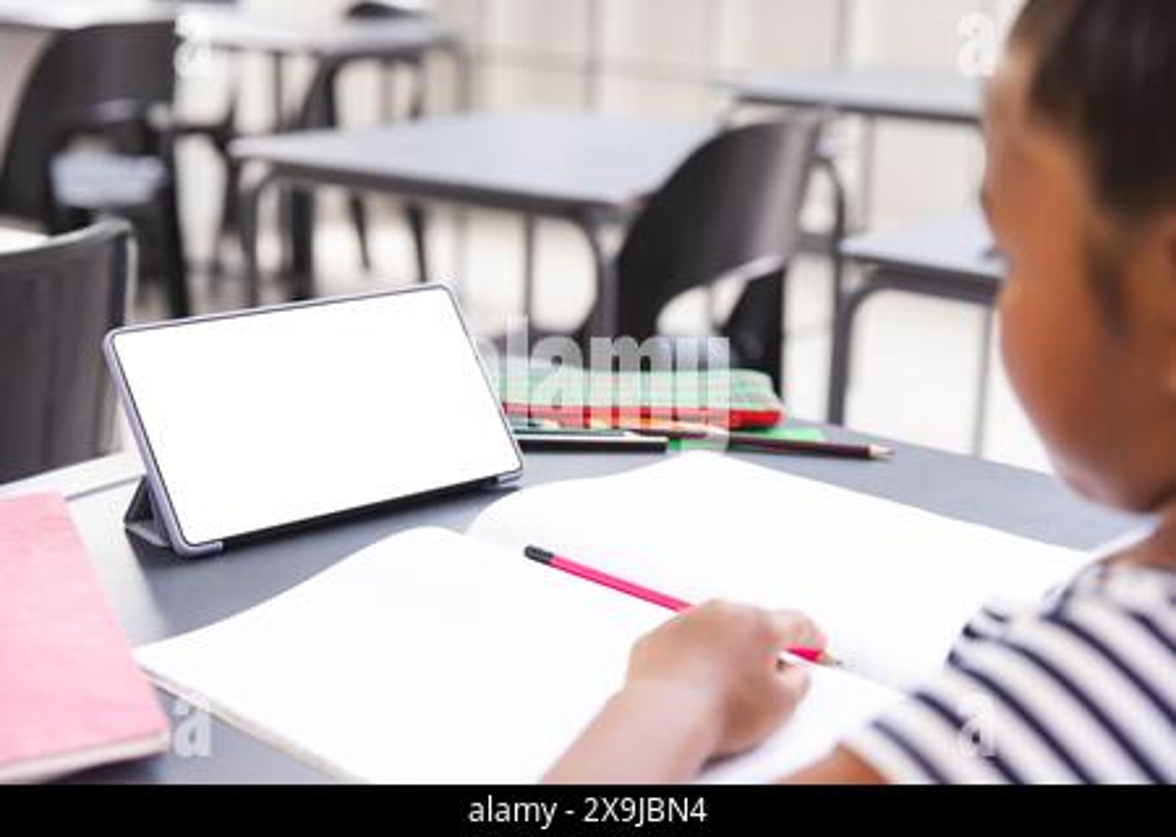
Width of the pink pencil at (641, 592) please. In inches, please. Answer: around 0.3 inches
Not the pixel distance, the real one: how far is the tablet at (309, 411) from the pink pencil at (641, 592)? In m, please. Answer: around 0.210 meters
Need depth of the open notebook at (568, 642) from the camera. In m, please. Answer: around 1.132 meters
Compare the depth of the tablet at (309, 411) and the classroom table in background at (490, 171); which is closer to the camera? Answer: the tablet
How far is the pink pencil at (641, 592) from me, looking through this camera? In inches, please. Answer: around 46.8 inches
